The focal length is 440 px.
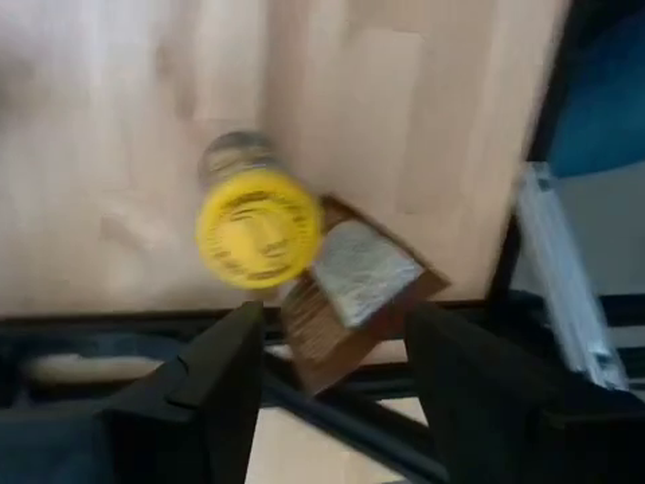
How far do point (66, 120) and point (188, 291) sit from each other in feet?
0.41

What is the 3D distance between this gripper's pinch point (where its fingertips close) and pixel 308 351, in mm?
96

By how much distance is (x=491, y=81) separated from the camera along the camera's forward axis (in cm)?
28.5

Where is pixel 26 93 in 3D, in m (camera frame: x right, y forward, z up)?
(-0.156, 0.217, 0.078)

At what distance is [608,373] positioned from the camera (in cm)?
26.1

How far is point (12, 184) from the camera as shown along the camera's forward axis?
0.23 meters

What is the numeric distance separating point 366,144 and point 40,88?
18.7 cm

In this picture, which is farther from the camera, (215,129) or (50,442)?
(215,129)

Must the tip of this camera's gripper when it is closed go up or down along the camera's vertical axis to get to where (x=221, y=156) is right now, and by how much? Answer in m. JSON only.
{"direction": "up", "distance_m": 0.066}

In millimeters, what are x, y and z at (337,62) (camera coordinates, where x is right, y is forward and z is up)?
(8, 255, 104)

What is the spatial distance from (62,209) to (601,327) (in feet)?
1.06

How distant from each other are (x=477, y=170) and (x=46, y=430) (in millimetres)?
309

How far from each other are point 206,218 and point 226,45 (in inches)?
4.85

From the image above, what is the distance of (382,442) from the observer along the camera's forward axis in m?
0.20

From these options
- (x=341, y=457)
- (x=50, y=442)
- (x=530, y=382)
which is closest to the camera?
(x=50, y=442)

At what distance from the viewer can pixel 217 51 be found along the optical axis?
0.23m

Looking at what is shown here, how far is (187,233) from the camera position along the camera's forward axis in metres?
0.27

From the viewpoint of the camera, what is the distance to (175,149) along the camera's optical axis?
0.25 m

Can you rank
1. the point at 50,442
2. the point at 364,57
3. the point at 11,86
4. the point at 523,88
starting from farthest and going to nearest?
the point at 523,88 → the point at 364,57 → the point at 11,86 → the point at 50,442

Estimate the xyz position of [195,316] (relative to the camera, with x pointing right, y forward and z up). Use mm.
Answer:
(-86, 289, -51)

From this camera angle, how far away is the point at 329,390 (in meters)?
0.22

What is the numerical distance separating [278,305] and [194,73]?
152 millimetres

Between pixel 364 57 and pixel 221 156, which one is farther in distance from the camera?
pixel 364 57

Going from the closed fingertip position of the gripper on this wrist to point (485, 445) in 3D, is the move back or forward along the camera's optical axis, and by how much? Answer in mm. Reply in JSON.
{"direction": "back", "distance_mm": 39}

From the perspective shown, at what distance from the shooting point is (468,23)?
0.877 ft

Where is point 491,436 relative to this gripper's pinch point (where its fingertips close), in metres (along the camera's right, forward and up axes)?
(0.025, -0.040, -0.010)
